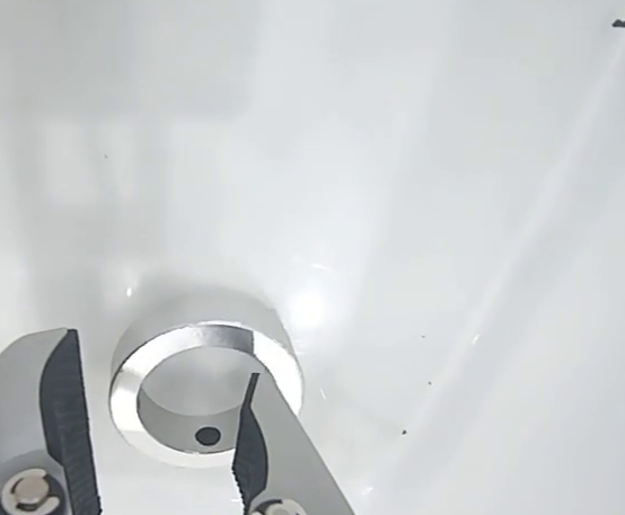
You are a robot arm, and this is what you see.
**how far away is the surface at <89, 135> from the surface at <571, 14>
(in inches)**
Roughly 4 inches.

**Say how far the surface at <72, 213> is from the surface at <500, 447>. (in inches)**
Roughly 6 inches.

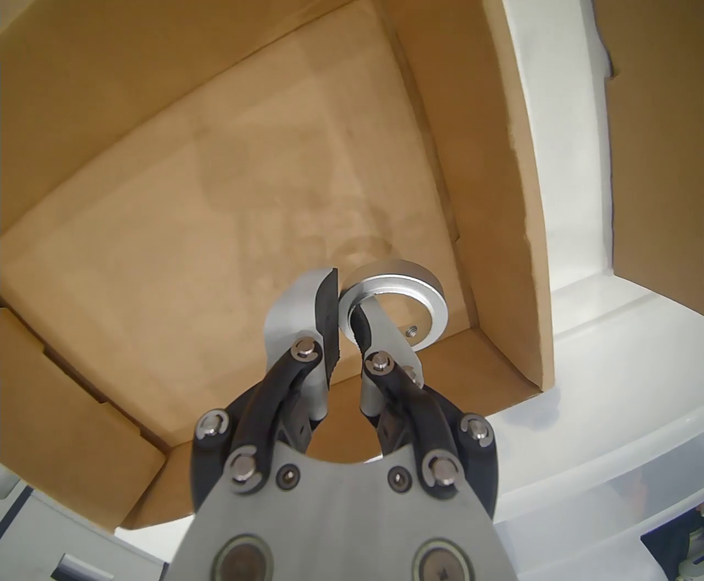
**how far away is the surface at <510, 347> from the surface at <205, 459>
(in inches)**
Roughly 6 inches.

**Say how far the surface at <259, 170> is from the surface at <300, 12>. (in inches)**
Roughly 3 inches.

